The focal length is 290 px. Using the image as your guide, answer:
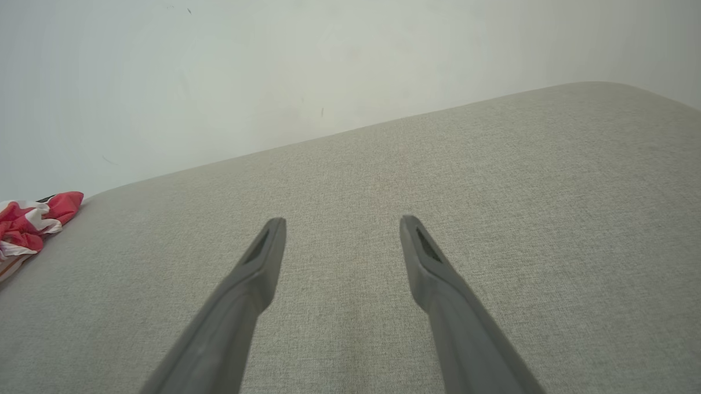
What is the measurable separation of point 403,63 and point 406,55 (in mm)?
14

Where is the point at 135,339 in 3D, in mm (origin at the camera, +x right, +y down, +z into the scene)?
(-176, 116, 219)

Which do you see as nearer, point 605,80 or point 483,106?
point 483,106

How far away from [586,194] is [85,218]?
0.663 metres

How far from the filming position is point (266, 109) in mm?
634

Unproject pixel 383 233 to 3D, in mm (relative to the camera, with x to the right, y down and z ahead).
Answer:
(28, 31, 236)

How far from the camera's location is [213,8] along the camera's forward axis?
0.540m

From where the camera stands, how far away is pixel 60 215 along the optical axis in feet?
1.526

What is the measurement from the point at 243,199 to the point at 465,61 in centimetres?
49.0

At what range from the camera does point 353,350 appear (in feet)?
0.565

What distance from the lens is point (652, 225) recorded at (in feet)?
0.594

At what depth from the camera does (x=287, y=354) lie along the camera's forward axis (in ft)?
0.593

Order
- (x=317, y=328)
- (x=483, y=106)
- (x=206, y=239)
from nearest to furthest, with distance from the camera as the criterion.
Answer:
(x=317, y=328)
(x=206, y=239)
(x=483, y=106)

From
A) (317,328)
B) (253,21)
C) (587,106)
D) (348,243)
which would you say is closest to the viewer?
(317,328)

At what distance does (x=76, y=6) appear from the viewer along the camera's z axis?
0.549 meters

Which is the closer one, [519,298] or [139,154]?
[519,298]

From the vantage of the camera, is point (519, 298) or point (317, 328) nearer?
point (519, 298)

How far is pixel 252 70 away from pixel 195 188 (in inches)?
12.03

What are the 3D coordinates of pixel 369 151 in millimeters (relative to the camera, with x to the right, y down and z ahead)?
(24, -58, 365)

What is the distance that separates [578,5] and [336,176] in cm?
55.0

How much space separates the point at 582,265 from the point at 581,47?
0.559 meters

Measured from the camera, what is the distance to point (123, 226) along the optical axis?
37.0 cm

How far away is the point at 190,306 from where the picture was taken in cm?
22.9
